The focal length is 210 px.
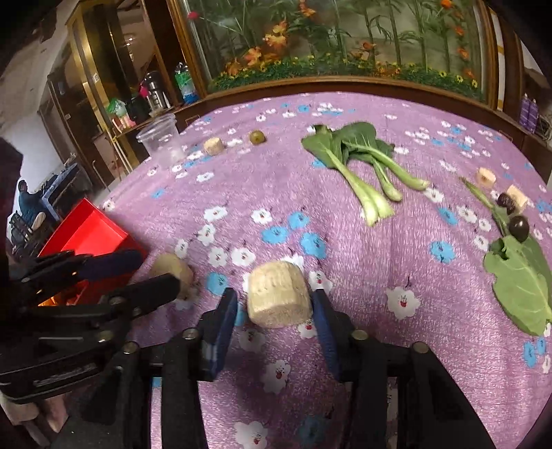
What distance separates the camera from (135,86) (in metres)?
1.32

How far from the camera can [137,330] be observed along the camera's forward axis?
13.7cm

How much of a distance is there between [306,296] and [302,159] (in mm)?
186

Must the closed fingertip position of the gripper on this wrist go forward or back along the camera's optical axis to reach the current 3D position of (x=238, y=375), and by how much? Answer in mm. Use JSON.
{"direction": "back", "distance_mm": 23}

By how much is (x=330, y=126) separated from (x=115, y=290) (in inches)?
13.98

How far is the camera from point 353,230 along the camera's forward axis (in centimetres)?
15.8

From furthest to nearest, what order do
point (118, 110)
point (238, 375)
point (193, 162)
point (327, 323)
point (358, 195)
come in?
point (118, 110), point (193, 162), point (358, 195), point (238, 375), point (327, 323)

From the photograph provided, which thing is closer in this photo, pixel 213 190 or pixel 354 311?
pixel 354 311

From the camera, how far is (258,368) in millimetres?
108

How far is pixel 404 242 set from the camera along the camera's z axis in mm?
140

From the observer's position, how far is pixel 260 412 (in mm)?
89

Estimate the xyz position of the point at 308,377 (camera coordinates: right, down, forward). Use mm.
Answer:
(20, 77, 97)

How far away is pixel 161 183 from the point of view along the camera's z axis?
0.29 metres

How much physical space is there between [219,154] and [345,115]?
9.78 inches

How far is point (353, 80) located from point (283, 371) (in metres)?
1.18

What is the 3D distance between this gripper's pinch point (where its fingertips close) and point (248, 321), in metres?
0.02

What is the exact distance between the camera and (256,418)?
8.6 centimetres

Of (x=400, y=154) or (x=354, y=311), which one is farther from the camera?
(x=400, y=154)

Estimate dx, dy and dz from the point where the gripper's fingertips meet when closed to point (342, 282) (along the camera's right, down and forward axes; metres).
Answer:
(0.045, -0.008, 0.004)

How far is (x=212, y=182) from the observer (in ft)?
0.84

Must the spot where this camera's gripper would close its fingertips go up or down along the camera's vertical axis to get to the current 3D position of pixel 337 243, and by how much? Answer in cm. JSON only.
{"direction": "up", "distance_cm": 3.3}

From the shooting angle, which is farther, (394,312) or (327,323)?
(394,312)

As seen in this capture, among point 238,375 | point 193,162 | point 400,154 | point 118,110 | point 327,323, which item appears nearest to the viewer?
point 327,323

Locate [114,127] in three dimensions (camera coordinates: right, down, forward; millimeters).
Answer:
(-1468, -1029, 1346)

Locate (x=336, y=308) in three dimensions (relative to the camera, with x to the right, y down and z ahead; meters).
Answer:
(0.039, 0.043, 0.122)

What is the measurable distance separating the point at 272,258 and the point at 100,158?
13.246 feet

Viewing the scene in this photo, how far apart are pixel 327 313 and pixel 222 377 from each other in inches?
3.04
